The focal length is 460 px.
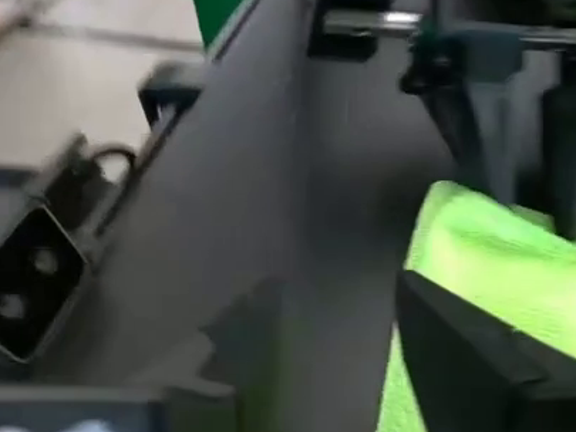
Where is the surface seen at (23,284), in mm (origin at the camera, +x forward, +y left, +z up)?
(152, 86, -22)

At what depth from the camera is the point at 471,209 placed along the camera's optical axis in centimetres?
17.9

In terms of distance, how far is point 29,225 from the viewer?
0.494 ft

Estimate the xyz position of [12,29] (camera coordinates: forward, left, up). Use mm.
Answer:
(2046, 1215, 824)

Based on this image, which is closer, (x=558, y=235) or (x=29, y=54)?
(x=558, y=235)

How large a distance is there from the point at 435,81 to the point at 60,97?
1.79 metres

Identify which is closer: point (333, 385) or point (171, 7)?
point (333, 385)

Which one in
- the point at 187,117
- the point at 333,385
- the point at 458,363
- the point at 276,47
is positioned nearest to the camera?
the point at 458,363

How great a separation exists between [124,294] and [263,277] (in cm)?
5.4

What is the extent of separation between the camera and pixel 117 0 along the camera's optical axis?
2.16 metres

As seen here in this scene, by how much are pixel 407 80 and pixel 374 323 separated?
4.15 inches

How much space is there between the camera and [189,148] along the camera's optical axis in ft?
0.76

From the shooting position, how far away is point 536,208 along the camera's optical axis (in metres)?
0.19

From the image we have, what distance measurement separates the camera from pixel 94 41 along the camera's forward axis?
192.7 cm

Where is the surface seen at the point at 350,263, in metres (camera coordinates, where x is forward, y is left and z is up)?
(0.186, -0.025, -0.019)

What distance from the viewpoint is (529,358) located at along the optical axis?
0.210 ft

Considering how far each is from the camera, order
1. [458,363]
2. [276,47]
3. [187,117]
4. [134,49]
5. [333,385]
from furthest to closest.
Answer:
[134,49]
[276,47]
[187,117]
[333,385]
[458,363]

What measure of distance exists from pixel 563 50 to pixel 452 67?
0.04 m

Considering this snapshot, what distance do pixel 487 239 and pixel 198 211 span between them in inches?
4.78

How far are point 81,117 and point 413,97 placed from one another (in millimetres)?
1584

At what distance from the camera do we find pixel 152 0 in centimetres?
213.3

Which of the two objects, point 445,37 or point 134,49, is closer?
point 445,37

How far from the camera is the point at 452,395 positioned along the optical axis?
0.243ft
